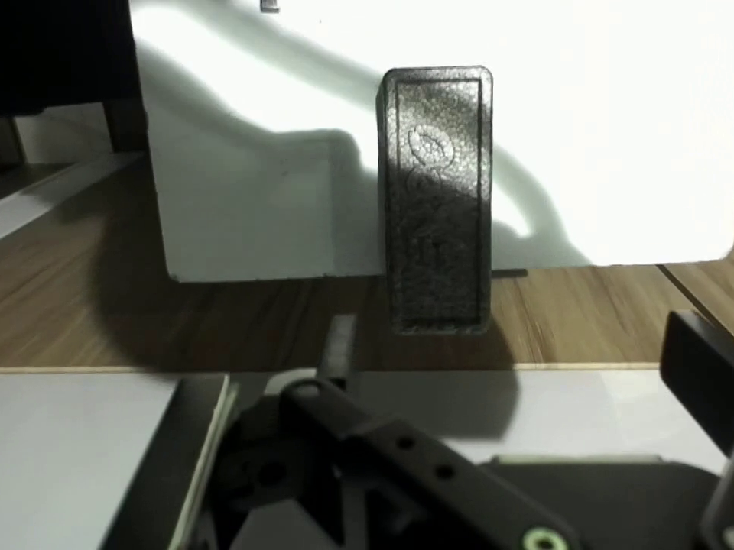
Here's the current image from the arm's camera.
The image puts the point at <293, 113> at a depth of 29.7 centimeters.
The point at <614, 254> sits 28.8 centimeters from the camera.
When the point at <508, 357> and the point at <635, 82> are compared by camera distance, the farther is the point at <508, 357>.
